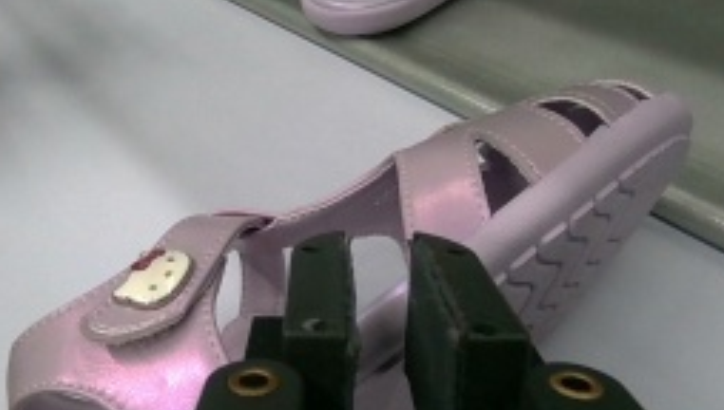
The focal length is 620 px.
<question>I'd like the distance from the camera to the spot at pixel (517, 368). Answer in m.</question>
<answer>~0.069 meters</answer>
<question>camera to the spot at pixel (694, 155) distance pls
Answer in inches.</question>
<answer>~8.2 inches</answer>
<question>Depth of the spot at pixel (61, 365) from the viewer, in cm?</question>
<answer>~9.7 centimeters</answer>
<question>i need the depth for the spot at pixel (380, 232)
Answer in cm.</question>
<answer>~16.0 centimeters</answer>
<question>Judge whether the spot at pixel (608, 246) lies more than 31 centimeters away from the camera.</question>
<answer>No</answer>
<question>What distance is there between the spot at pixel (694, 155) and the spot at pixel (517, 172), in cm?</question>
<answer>~13.1 centimeters</answer>
